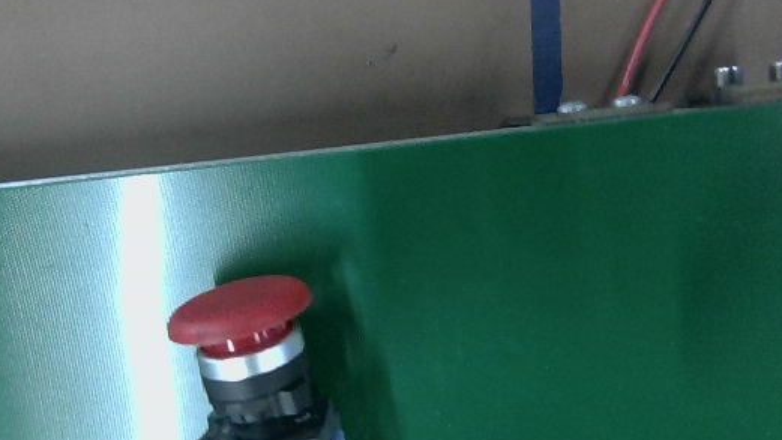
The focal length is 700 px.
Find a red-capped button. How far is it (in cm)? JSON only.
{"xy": [240, 317], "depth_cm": 17.3}
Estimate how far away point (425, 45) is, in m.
0.254
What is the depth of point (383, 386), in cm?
20.4
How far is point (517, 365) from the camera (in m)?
0.199
